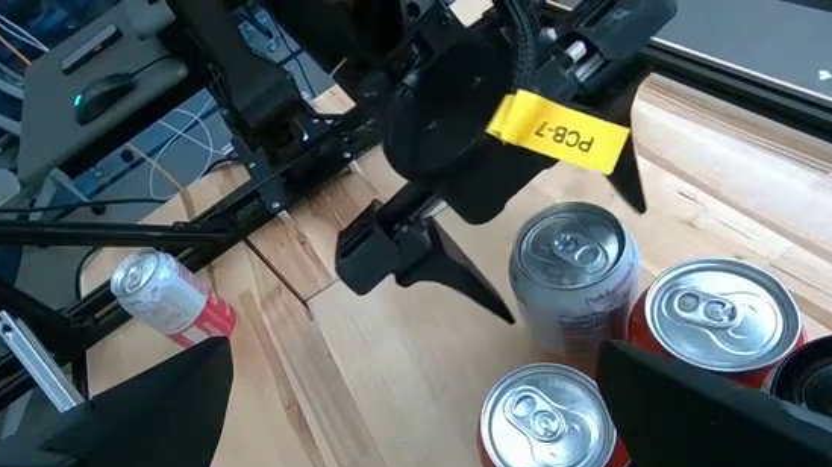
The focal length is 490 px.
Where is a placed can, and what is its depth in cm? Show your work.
Location: (156, 288)
Opposite edges: (153, 326), (193, 275)
Size in pixels = √((193 - 153)² + (326 - 275)²) = 65 px
True size ≈ 6.1 cm
Depth = focal length · true size / size in pixels = 490 · 6.1 / 65 = 46.0 cm
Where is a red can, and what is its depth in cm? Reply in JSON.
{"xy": [716, 317], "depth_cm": 20.4}
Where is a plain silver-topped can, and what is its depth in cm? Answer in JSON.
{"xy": [575, 260], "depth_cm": 24.7}
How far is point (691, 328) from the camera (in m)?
0.205
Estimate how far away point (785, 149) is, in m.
0.416
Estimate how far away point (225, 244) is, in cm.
62.6
